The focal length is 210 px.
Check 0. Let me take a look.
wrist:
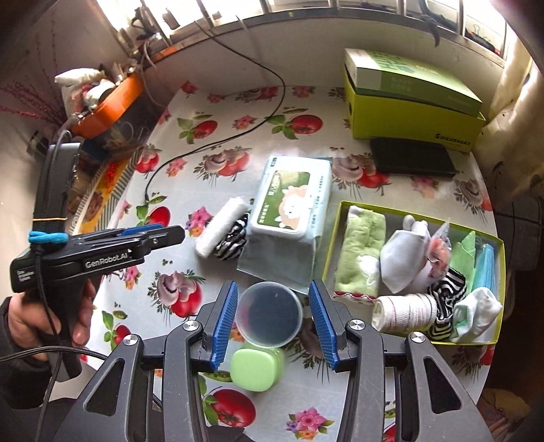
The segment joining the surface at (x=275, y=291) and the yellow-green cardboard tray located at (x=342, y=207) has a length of 13.9 centimetres.
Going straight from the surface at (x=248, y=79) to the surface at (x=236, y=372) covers 60.4 centimetres.
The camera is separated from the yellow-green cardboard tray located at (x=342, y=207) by 26.2 centimetres.
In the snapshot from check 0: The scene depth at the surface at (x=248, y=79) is 44.0 centimetres.
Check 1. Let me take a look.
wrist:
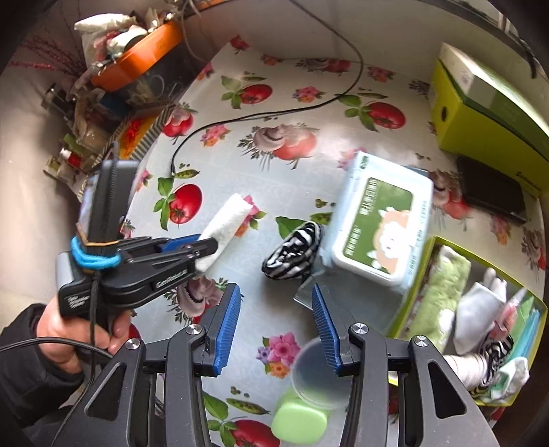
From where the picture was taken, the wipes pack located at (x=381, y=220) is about 16.1 centimetres away.
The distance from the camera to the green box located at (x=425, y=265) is 16.8 centimetres.
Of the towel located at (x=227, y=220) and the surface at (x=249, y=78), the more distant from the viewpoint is the surface at (x=249, y=78).
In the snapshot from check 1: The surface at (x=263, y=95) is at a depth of 34.4 centimetres.
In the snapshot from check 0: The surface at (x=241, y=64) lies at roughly 39.5 centimetres from the camera.
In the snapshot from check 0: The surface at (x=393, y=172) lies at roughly 29.1 centimetres from the camera.
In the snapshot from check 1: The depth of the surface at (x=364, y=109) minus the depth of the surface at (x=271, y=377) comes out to 7.9 centimetres.
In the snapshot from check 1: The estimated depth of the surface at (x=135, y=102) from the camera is 43.2 centimetres.
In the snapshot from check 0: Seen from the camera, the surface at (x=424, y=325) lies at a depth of 16.7 centimetres.
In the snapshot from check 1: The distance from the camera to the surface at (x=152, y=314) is 26.6 centimetres.
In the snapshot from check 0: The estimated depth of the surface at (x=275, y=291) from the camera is 20.9 centimetres.
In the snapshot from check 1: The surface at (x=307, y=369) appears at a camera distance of 14.8 centimetres.
